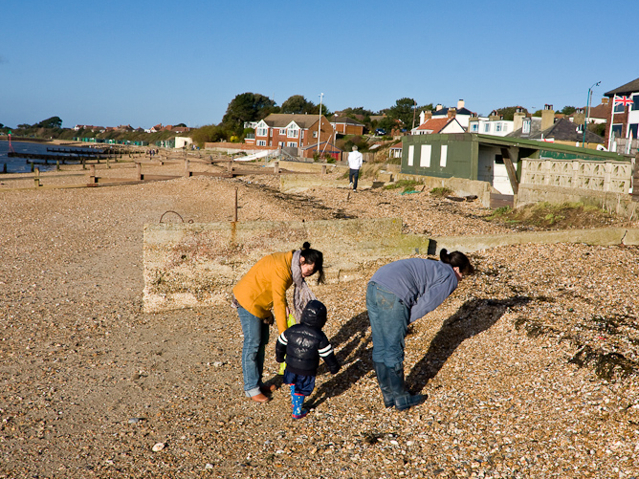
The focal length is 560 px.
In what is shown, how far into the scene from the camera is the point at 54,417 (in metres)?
5.51

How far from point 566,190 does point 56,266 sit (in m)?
12.8

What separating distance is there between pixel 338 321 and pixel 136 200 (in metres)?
17.0

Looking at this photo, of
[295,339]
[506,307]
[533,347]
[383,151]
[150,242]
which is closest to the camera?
[295,339]

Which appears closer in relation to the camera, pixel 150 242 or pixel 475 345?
pixel 475 345

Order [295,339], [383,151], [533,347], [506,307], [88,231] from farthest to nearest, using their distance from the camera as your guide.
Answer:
[383,151], [88,231], [506,307], [533,347], [295,339]

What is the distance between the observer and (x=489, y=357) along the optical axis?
6126mm

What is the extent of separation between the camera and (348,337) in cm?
737

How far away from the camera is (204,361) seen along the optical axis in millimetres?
6891

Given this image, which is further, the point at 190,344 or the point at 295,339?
the point at 190,344

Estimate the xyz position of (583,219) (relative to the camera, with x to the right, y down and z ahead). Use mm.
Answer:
(6475, -492, 13497)

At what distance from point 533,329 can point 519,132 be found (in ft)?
179

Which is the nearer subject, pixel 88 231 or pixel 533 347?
pixel 533 347

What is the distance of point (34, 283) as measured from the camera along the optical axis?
10.6m

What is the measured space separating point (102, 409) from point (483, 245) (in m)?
7.05

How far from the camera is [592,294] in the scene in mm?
7662

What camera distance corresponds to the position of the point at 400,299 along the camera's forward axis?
15.8 ft

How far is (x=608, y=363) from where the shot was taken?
5.26 m

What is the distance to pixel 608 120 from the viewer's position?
4410cm

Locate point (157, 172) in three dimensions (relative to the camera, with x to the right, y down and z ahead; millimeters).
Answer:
(-11896, -4921, 41998)

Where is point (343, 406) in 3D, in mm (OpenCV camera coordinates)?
(243, 1653, 5537)

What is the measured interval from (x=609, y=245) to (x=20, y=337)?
992cm

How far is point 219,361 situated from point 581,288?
5.19 metres
